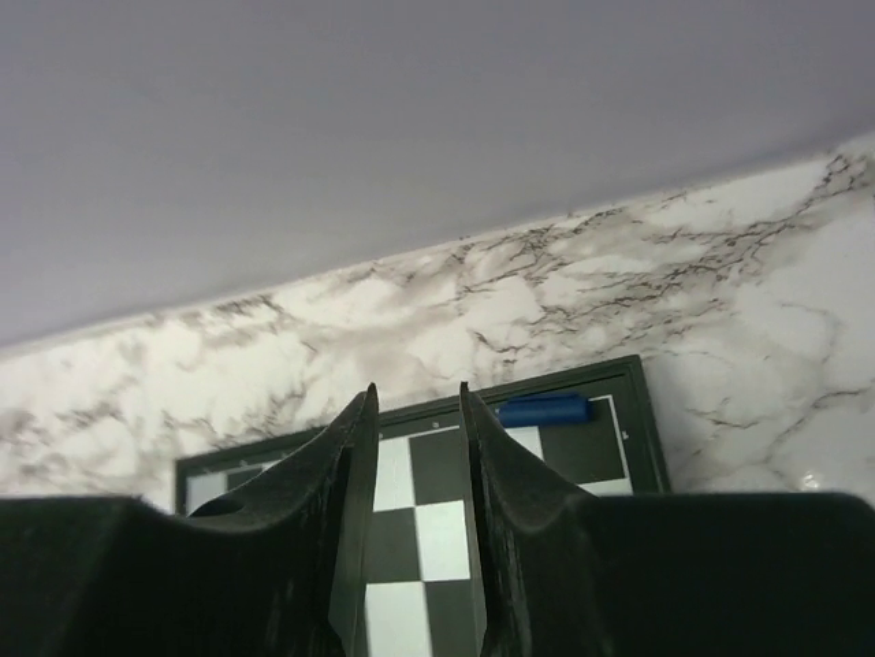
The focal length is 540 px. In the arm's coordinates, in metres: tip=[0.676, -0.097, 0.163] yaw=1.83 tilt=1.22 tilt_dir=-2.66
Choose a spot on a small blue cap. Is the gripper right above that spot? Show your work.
Small blue cap: at (546, 408)
Spot straight below the gripper: (559, 435)
Gap right in the image ≈ -0.002 m
Gap up in the image ≈ 0.011 m
Image right, in the arm's axes = (cos(yaw), sin(yaw)) = (cos(1.83), sin(1.83)) = (-0.256, 0.967)
Image up, in the arm's axes = (-sin(yaw), cos(yaw)) = (-0.967, -0.256)
Move = gap right · image right + gap up · image up = -0.002 · (-0.256, 0.967) + 0.011 · (-0.967, -0.256) = (-0.010, -0.005) m
New position = tip + move = (0.676, -0.097) + (-0.010, -0.005) = (0.666, -0.102) m
Length of the move = √((-0.010)² + (-0.005)²) = 0.011 m
Lined up (within 0.02 m)? 0.011 < 0.02, so yes
